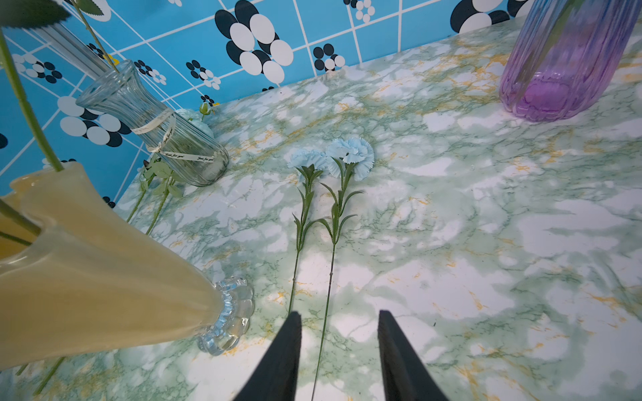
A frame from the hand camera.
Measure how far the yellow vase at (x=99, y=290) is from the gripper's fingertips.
18.3cm.

